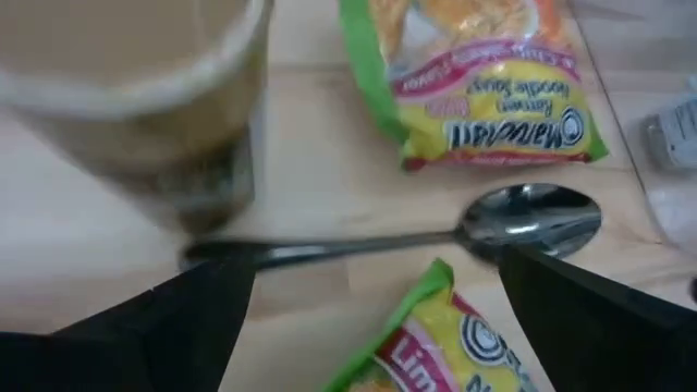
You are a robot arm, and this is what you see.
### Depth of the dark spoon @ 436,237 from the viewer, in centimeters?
Roughly 18.7 centimeters from the viewpoint.

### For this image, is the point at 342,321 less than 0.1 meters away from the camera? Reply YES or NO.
NO

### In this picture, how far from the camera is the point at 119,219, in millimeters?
It's roughly 152 millimeters from the lens.

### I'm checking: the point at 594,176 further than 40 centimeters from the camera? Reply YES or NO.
NO

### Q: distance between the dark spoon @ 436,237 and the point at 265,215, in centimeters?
Looks like 8.9 centimeters.

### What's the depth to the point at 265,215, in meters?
I'd say 0.168 meters.

